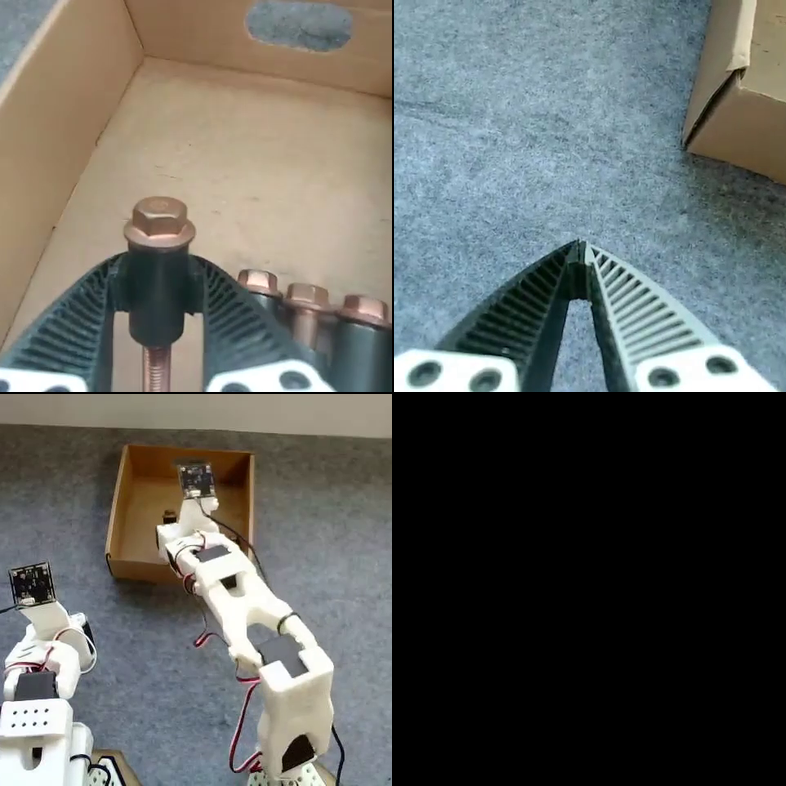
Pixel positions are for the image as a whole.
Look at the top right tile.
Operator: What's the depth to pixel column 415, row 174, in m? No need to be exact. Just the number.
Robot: 0.17
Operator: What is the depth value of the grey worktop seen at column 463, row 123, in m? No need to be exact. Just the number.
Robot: 0.18
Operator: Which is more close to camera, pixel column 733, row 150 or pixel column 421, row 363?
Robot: pixel column 421, row 363
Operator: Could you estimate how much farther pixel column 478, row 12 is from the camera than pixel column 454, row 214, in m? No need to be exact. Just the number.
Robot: 0.03
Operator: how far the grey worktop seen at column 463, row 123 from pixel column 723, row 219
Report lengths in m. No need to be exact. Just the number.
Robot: 0.13
